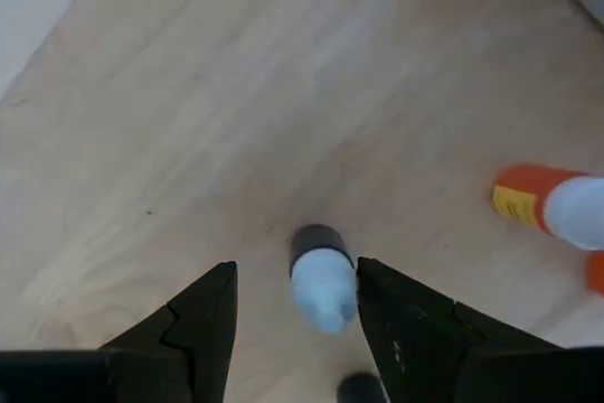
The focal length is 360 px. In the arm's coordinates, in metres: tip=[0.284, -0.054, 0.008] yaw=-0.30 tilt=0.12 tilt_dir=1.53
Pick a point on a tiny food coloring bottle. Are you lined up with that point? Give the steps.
Tiny food coloring bottle: pixel (322, 279)
Spot straight below the gripper: (293, 268)
Offset right in the image ≈ 0.006 m
Offset up in the image ≈ 0.006 m (measured parallel to the ground, though from here the point appears below the landing spot)
Image right, in the arm's axes = (cos(yaw), sin(yaw)) = (cos(-0.30), sin(-0.30)) = (0.955, -0.296)
Image up, in the arm's axes = (-sin(yaw), cos(yaw)) = (0.296, 0.955)
Move = offset right × image right + offset up × image up = 0.006 × (0.955, -0.296) + 0.006 × (0.296, 0.955) = (0.008, 0.004) m
New position = tip + move = (0.284, -0.054) + (0.008, 0.004) = (0.292, -0.050) m
Distance to move = √(0.008² + 0.004²) = 0.009 m
Lined up (within 0.02 m)? 0.009 < 0.02, so yes
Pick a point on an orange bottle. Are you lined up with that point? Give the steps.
Orange bottle: pixel (555, 207)
Spot straight below the gripper: (293, 268)
Offset right in the image ≈ 0.064 m
Offset up in the image ≈ 0.023 m
Image right, in the arm's axes = (cos(yaw), sin(yaw)) = (cos(-0.30), sin(-0.30)) = (0.955, -0.296)
Image up, in the arm's axes = (-sin(yaw), cos(yaw)) = (0.296, 0.955)
Move = offset right × image right + offset up × image up = 0.064 × (0.955, -0.296) + 0.023 × (0.296, 0.955) = (0.068, 0.003) m
New position = tip + move = (0.284, -0.054) + (0.068, 0.003) = (0.352, -0.051) m
Distance to move = √(0.068² + 0.003²) = 0.068 m
Lined up (within 0.02 m)? 0.068 ≥ 0.02, so no
